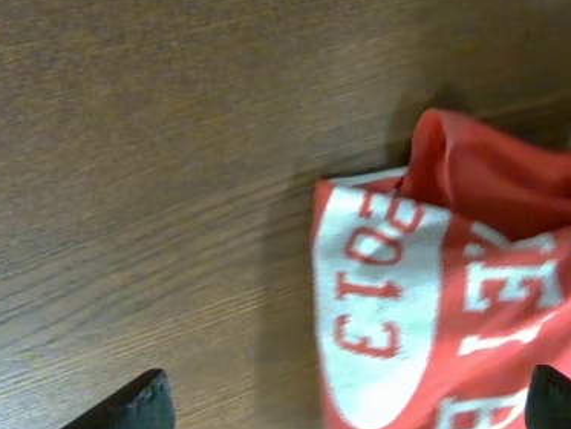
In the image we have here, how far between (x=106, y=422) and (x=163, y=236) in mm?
157

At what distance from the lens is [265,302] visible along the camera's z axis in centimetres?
24.6

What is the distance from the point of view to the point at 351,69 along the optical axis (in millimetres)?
224

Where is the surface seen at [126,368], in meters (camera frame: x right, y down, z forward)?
(-0.073, 0.072, 0.242)

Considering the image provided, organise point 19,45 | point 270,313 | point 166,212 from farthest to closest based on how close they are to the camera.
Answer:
point 270,313, point 166,212, point 19,45

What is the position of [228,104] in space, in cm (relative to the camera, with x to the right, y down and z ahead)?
(-2.3, -4.7, 21.9)

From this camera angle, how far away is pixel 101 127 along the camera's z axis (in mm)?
212

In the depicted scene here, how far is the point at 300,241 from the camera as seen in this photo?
0.241 m

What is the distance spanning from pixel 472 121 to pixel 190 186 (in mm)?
137

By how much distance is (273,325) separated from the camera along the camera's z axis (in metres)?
0.250

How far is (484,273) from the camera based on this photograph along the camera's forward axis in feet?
0.676

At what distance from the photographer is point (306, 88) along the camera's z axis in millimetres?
222

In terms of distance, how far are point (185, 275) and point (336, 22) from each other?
0.432ft

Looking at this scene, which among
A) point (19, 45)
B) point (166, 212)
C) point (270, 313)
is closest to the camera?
point (19, 45)

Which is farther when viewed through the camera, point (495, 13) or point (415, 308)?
point (495, 13)

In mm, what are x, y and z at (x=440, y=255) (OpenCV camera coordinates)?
(68, 18, 211)

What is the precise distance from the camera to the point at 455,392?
215mm

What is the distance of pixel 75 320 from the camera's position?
0.232 m

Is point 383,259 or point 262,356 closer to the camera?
point 383,259

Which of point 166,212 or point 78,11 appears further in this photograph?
point 166,212

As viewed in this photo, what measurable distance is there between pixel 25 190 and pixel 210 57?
9.1 cm

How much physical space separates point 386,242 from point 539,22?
13.7 cm
